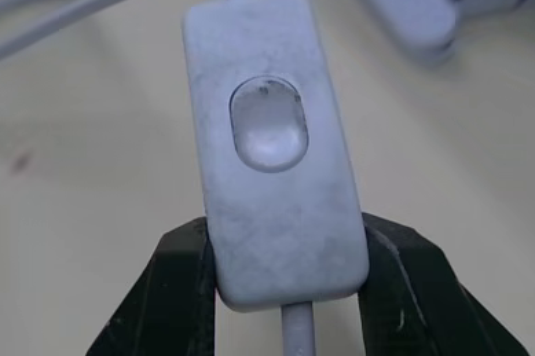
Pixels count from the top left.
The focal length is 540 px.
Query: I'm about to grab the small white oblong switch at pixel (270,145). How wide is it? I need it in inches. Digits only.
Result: 0.5
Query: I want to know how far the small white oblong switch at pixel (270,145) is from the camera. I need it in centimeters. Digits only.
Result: 8.8
